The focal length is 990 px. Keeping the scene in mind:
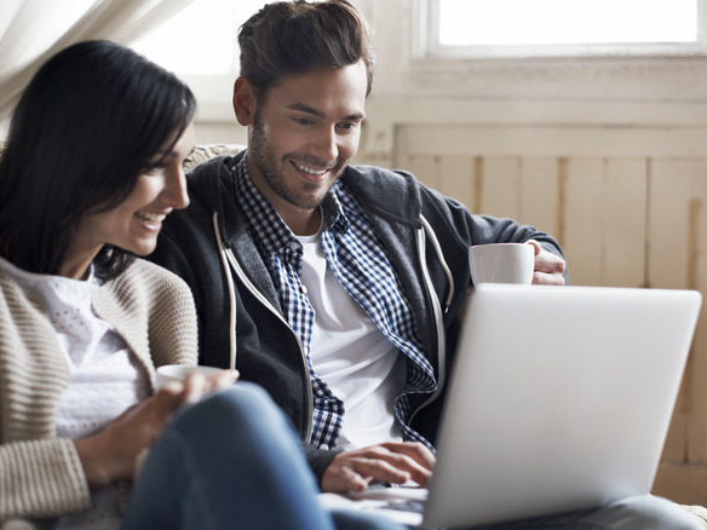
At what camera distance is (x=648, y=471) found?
123cm

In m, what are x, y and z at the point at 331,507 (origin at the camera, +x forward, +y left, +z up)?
(1.12, 0.03, -0.27)

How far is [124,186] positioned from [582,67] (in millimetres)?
1630

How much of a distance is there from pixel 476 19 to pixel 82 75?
165cm

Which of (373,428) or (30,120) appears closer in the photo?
(30,120)

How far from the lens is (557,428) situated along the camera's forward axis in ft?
3.60

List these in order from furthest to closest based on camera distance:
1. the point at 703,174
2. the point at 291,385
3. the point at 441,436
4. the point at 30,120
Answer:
the point at 703,174 → the point at 291,385 → the point at 30,120 → the point at 441,436

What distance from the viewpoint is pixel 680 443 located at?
99.0 inches

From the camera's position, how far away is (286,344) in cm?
158

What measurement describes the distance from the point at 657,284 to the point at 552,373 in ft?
5.09

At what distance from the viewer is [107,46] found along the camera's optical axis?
1247 mm

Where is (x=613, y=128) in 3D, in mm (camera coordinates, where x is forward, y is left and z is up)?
(2513, -664, 348)

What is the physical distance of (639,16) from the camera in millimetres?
2569

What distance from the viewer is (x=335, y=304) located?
1712 mm

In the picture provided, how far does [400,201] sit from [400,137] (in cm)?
82

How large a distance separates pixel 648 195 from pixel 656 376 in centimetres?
144

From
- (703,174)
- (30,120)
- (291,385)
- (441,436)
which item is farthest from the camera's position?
(703,174)

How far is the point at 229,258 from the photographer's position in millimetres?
1594

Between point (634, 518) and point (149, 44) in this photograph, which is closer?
point (634, 518)

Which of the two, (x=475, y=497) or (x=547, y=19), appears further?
(x=547, y=19)

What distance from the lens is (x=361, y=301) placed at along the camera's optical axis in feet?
5.58

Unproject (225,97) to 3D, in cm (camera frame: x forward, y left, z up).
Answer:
(276, 35, 46)

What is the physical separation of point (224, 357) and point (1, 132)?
1103mm
